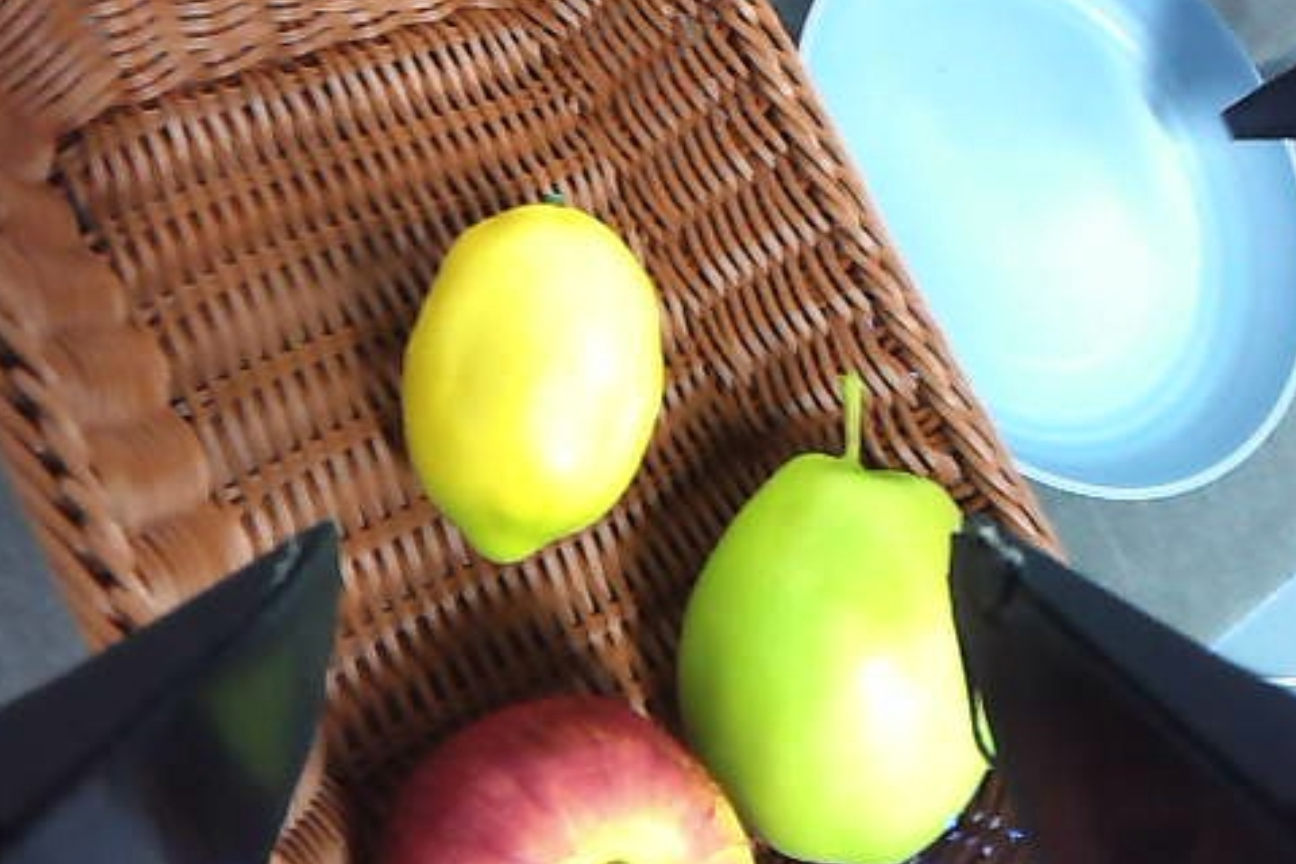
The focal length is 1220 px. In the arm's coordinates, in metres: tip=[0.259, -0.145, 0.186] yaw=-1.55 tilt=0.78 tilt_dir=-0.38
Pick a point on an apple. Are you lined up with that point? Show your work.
Apple: at (565, 846)
Going straight down, the gripper lands at: (390, 664)
Offset right in the picture ≈ 0.023 m
Offset up in the picture ≈ -0.035 m
Picture right, in the arm's axes = (cos(yaw), sin(yaw)) = (cos(-1.55), sin(-1.55)) = (0.021, -1.000)
Picture up, in the arm's axes = (-sin(yaw), cos(yaw)) = (1.000, 0.021)
Move = offset right × picture right + offset up × picture up = 0.023 × (0.021, -1.000) + (-0.035) × (1.000, 0.021) = (-0.035, -0.024) m
Target = tip + move = (0.259, -0.145) + (-0.035, -0.024) = (0.224, -0.169) m
Distance to move = √((-0.035)² + (-0.024)²) = 0.042 m
Lined up (within 0.02 m)? 0.042 ≥ 0.02, so no
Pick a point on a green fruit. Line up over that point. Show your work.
Green fruit: at (824, 649)
Going straight down, the gripper lands at: (390, 664)
Offset right in the picture ≈ 0.075 m
Offset up in the picture ≈ -0.001 m
Picture right, in the arm's axes = (cos(yaw), sin(yaw)) = (cos(-1.55), sin(-1.55)) = (0.021, -1.000)
Picture up, in the arm's axes = (-sin(yaw), cos(yaw)) = (1.000, 0.021)
Move = offset right × picture right + offset up × picture up = 0.075 × (0.021, -1.000) + (-0.001) × (1.000, 0.021) = (0.001, -0.075) m
Target = tip + move = (0.259, -0.145) + (0.001, -0.075) = (0.260, -0.220) m
Distance to move = √(0.001² + (-0.075)²) = 0.075 m
Lined up to begin with (within 0.02 m)? 0.075 ≥ 0.02, so no
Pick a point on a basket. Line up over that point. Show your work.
Basket: at (90, 174)
Going straight down, the gripper lands at: (390, 664)
Offset right in the picture ≈ -0.078 m
Offset up in the picture ≈ 0.109 m
Picture right, in the arm's axes = (cos(yaw), sin(yaw)) = (cos(-1.55), sin(-1.55)) = (0.021, -1.000)
Picture up, in the arm's axes = (-sin(yaw), cos(yaw)) = (1.000, 0.021)
Move = offset right × picture right + offset up × picture up = -0.078 × (0.021, -1.000) + 0.109 × (1.000, 0.021) = (0.107, 0.080) m
Target = tip + move = (0.259, -0.145) + (0.107, 0.080) = (0.366, -0.065) m
Distance to move = √(0.107² + 0.080²) = 0.134 m
Lined up to begin with (within 0.02 m)? 0.134 ≥ 0.02, so no
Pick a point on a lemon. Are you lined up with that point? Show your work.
Lemon: at (530, 371)
Going straight down, the gripper lands at: (390, 664)
Offset right in the picture ≈ 0.014 m
Offset up in the picture ≈ 0.055 m
Picture right, in the arm's axes = (cos(yaw), sin(yaw)) = (cos(-1.55), sin(-1.55)) = (0.021, -1.000)
Picture up, in the arm's axes = (-sin(yaw), cos(yaw)) = (1.000, 0.021)
Move = offset right × picture right + offset up × picture up = 0.014 × (0.021, -1.000) + 0.055 × (1.000, 0.021) = (0.055, -0.013) m
Target = tip + move = (0.259, -0.145) + (0.055, -0.013) = (0.314, -0.158) m
Distance to move = √(0.055² + (-0.013)²) = 0.057 m
Lined up (within 0.02 m)? 0.057 ≥ 0.02, so no
